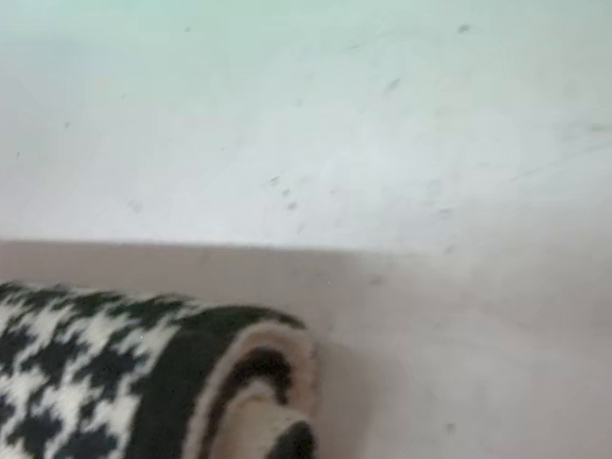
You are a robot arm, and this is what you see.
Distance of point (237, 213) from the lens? About 20.8cm
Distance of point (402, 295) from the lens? About 17.3cm
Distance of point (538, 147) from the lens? About 16.7cm
